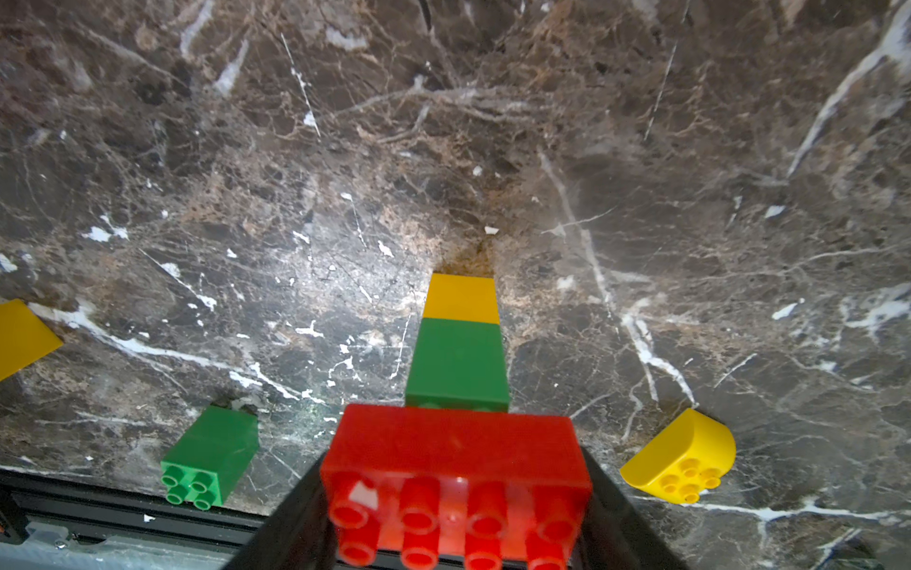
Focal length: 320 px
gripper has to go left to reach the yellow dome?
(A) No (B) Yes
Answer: A
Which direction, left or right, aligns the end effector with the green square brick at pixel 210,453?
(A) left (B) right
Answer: A
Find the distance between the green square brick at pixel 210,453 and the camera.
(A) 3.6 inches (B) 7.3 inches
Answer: B
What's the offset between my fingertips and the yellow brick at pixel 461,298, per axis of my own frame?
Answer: 0.1 inches to the right / 0.8 inches up / 2.4 inches forward
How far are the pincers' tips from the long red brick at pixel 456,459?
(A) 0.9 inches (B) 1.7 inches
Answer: A
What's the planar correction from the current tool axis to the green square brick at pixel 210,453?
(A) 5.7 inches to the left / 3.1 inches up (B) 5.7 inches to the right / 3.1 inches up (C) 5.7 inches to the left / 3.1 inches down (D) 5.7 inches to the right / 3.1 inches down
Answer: C
